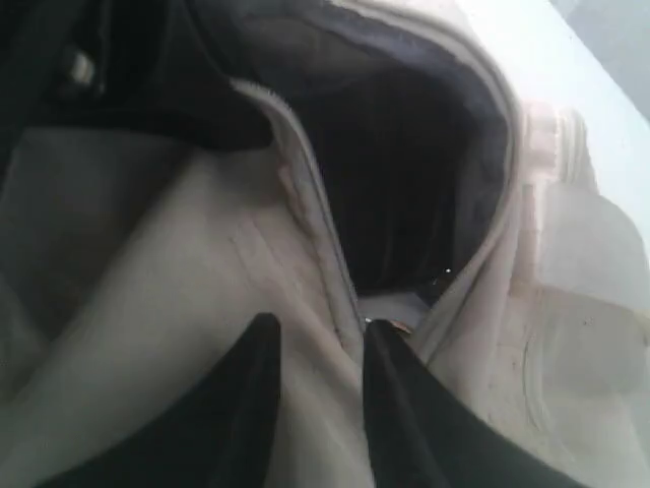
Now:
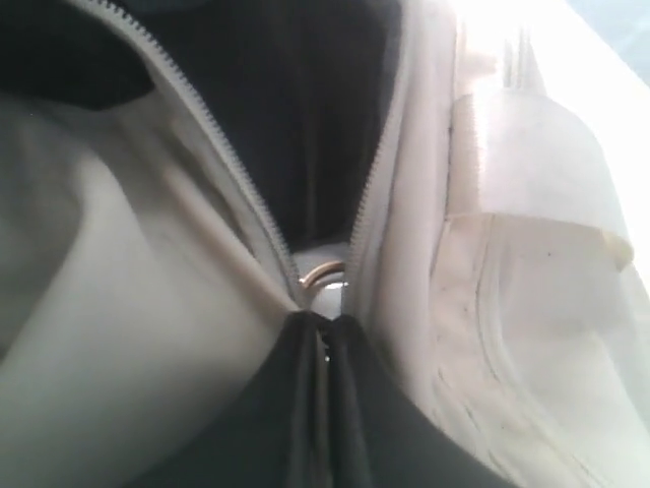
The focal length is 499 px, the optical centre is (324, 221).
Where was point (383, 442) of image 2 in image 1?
on the gripper
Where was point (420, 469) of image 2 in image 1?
on the gripper
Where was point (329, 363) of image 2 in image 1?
on the gripper
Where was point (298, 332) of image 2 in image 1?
on the gripper
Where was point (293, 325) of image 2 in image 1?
on the gripper
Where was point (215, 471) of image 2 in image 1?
on the gripper
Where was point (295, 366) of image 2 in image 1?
on the gripper
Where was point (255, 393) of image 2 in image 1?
on the gripper
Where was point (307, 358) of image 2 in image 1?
on the gripper
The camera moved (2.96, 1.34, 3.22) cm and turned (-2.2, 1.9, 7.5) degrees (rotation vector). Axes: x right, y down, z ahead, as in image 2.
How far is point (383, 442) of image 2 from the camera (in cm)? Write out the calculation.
In image 1: it moves with the camera, so can't triangulate
Depth ~ 7.0 cm
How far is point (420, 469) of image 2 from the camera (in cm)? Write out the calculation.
In image 1: it moves with the camera, so can't triangulate
Depth ~ 6.3 cm
